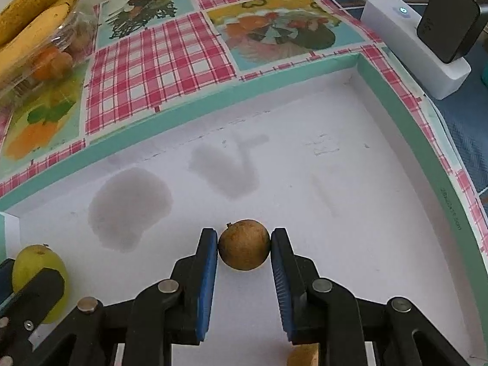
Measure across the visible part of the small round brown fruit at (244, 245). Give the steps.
Real size ≈ 2.4 cm
Edges: (244, 219), (244, 270)
Size in pixels = 270 − 219 = 51 px
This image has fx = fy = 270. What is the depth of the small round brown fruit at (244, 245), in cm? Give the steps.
Depth = focal length × real size / size in pixels = 270 × 2.4 / 51 = 12.7 cm
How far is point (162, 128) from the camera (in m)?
0.151
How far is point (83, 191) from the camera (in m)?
0.159
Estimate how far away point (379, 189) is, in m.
0.143
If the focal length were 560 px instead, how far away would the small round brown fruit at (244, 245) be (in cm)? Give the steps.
Depth = focal length × real size / size in pixels = 560 × 2.4 / 51 = 26.4 cm
